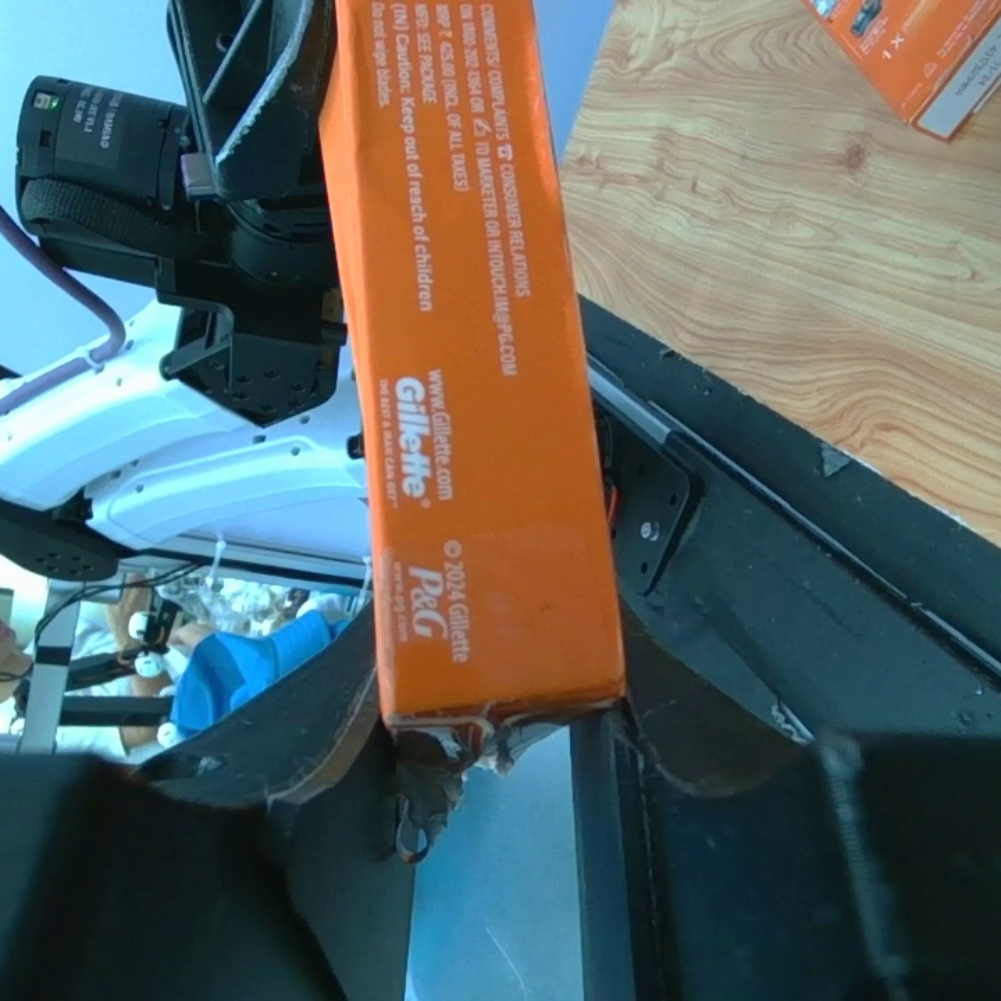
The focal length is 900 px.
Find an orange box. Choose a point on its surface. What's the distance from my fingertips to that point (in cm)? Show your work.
Where the fingertips would meet: pixel (492, 601), depth ≈ 14.9 cm
Orange box: pixel (491, 551), depth ≈ 9.5 cm
Ahead = object depth − fingertip depth = 9.5 − 14.9 = -5.4 cm
Right of the fingertips ≈ 0.0 cm
Down from the fingertips ≈ -1.1 cm
Straight-line distance = √(ahead² + right² + down²) = √((-5.4)² + 0.0² + (-1.1)²) = 5.5 cm
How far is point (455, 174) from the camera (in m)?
0.106
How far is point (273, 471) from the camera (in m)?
0.495
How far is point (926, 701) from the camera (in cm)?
31.0
